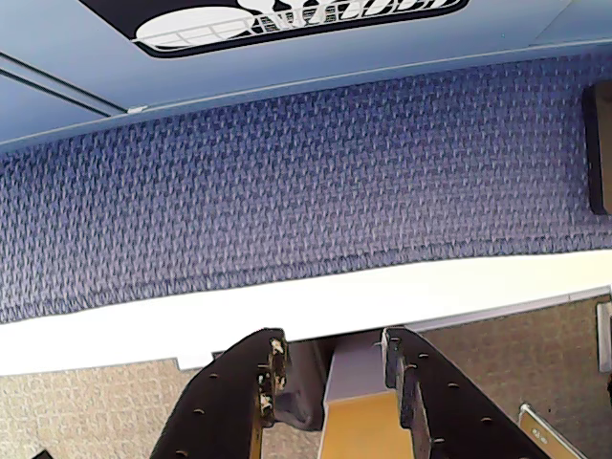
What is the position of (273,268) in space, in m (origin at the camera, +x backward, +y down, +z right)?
(-0.292, 0.019, -0.025)

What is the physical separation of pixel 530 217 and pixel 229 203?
138 millimetres

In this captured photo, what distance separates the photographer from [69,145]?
0.287 meters

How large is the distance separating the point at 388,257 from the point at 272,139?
0.076 meters

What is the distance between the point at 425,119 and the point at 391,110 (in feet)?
0.051

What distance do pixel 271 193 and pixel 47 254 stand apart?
0.113 meters

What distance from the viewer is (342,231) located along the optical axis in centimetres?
28.8

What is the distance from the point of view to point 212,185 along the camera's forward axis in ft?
0.941

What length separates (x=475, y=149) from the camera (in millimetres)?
283

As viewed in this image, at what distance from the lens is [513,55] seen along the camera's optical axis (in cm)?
27.2

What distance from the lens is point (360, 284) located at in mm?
312

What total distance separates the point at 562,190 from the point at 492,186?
0.033 meters

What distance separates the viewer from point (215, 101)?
0.925 feet

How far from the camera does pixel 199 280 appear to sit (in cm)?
29.4

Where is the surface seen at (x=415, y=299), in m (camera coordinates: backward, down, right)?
(-0.315, 0.037, 0.044)

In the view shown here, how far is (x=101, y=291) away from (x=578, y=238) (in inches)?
8.93

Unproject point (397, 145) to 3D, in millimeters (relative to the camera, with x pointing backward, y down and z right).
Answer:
(-283, -36, 31)

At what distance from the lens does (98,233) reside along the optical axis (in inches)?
11.46
